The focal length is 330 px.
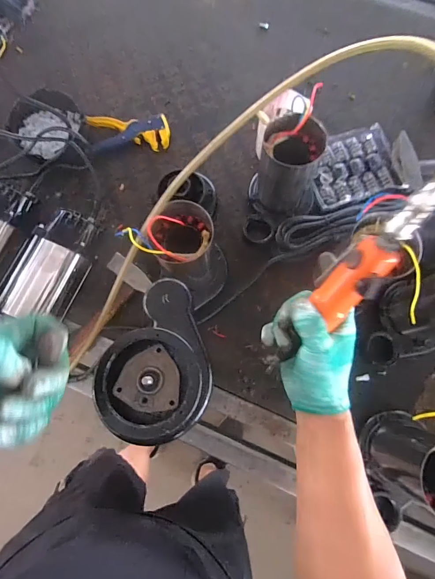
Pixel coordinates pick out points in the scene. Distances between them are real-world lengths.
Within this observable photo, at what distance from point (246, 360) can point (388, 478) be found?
0.269 metres

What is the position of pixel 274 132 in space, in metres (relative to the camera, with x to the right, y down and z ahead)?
(0.085, -0.232, 0.492)

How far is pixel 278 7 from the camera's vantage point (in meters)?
0.716

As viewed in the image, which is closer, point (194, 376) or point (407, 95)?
point (194, 376)

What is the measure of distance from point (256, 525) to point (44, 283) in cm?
114.9

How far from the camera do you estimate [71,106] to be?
0.655m

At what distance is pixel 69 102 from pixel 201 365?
605 mm

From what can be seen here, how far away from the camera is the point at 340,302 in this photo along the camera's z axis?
341 millimetres

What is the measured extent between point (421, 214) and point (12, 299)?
562 millimetres

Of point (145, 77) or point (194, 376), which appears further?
point (145, 77)

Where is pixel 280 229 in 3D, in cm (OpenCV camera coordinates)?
(11.0, -10.4, 57.8)

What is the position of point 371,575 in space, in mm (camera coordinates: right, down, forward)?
(141, 262, 304)

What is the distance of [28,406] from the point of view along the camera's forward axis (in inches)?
9.46

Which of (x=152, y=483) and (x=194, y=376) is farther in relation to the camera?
(x=152, y=483)

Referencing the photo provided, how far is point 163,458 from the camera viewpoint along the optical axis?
1211 millimetres

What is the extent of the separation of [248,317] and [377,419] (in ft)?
0.851

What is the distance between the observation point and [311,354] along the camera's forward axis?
34.2cm

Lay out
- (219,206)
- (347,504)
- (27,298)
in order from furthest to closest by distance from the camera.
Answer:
(219,206) > (27,298) > (347,504)

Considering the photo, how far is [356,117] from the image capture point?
2.166 feet

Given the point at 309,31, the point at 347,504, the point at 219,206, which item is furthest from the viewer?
the point at 309,31

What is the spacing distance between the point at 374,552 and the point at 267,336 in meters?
0.228

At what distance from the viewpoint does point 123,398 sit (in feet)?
1.139

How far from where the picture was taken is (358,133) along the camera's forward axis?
0.643m
